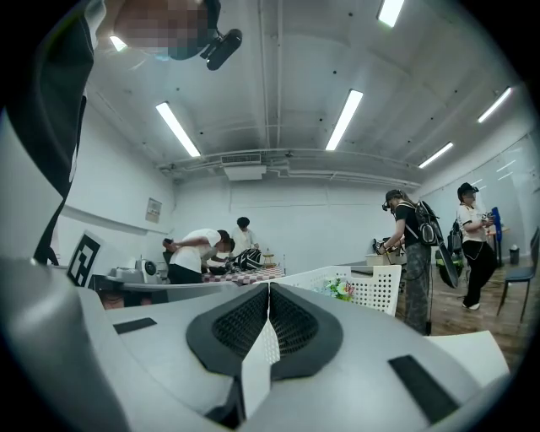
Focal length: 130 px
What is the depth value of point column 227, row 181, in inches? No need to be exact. 130in
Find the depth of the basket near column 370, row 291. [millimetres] 301mm
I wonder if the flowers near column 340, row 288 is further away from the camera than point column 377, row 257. no
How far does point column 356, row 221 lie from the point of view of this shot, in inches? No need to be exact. 121in
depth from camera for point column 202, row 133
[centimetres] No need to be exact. 225cm
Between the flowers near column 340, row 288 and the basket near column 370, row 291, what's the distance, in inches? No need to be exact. 4in
